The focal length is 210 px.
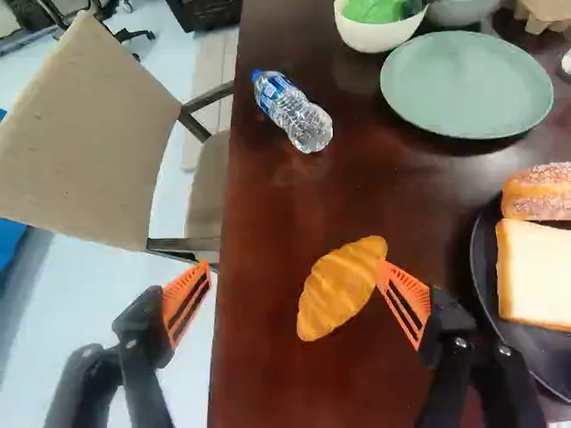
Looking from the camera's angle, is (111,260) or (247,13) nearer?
(247,13)

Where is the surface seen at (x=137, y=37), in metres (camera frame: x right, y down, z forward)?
(-1.638, -1.926, 2.165)

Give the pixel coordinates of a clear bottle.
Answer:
[294, 112]

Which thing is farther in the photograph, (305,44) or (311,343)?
(305,44)

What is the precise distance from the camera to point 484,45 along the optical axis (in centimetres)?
36.0

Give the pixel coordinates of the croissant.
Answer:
(341,286)

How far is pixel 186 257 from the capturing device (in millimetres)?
591

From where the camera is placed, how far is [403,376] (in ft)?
0.696

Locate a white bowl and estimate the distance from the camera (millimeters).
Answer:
(378,35), 361 millimeters

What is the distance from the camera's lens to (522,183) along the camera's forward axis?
0.715 ft

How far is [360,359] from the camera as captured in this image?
0.731 feet

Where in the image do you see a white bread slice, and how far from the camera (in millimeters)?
[535, 272], 210 millimeters

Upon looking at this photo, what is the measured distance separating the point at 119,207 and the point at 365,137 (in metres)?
0.492

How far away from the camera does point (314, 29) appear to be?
0.467m

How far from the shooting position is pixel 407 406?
203 mm

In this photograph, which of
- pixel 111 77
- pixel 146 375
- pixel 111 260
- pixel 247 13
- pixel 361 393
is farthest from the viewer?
pixel 111 260

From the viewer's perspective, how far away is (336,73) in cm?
40.2

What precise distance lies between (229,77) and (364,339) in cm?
193.4

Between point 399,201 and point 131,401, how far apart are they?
30.5 cm

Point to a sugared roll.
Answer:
[539,189]

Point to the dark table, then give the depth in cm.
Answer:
(276,374), 22.7 cm

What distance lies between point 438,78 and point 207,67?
6.393 ft

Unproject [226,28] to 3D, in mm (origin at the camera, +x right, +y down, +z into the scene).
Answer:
(-623, -1764, 1920)
